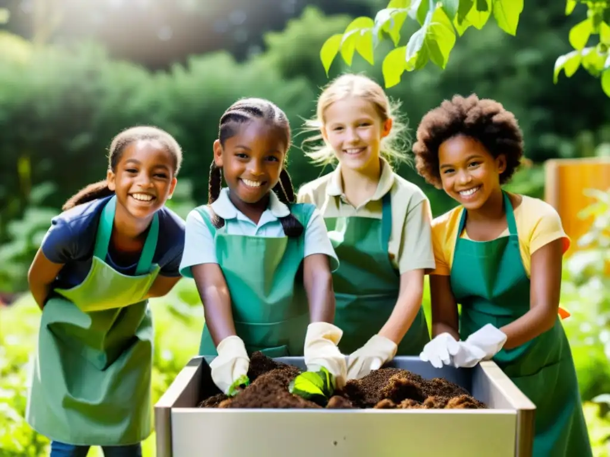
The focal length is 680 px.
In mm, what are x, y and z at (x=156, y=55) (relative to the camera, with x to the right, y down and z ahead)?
(-1803, -2107, 8289)

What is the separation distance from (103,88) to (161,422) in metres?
6.27

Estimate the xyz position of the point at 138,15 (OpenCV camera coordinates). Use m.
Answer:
(-2.00, -2.57, 8.18)

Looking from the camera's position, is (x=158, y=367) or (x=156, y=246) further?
(x=158, y=367)

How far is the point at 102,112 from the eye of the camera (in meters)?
6.82

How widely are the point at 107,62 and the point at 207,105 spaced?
116cm

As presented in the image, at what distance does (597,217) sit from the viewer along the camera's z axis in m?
5.15

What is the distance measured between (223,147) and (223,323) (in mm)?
413

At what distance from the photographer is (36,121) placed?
6867 mm

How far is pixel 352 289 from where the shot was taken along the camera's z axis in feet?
6.11

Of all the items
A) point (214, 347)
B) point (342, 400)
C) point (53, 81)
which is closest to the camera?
point (342, 400)

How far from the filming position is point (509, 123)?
5.94ft

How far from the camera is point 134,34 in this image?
323 inches

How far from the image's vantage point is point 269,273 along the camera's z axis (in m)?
1.58

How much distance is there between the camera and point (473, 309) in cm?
184

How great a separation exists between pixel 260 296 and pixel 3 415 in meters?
1.43

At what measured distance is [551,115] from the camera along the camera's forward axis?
28.0ft

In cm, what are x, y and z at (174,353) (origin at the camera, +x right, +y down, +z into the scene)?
(-63, 61, 332)

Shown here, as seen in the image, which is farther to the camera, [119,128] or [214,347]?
[119,128]

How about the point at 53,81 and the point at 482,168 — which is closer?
the point at 482,168

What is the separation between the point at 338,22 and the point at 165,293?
22.6 feet

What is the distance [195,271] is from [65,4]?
7648 millimetres

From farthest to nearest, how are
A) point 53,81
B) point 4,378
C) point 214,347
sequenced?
point 53,81, point 4,378, point 214,347
